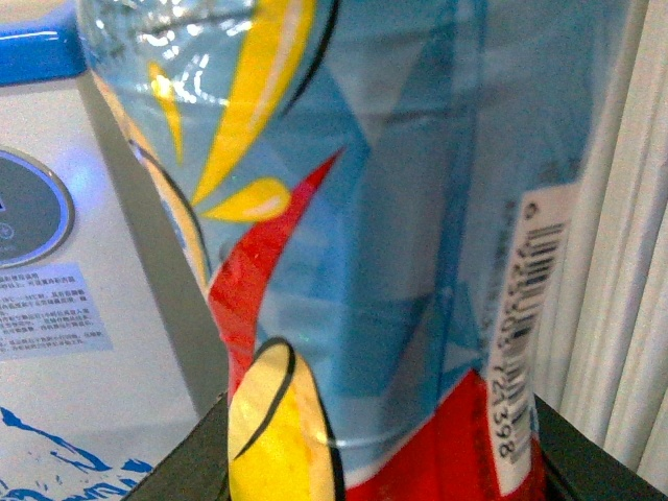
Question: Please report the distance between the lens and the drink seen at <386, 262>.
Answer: 5.8 cm

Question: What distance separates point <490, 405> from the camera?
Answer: 6.9 cm

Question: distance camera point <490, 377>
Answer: 6.9 cm

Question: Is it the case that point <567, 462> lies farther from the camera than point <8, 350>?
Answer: No

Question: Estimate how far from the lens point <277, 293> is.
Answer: 6.1 cm

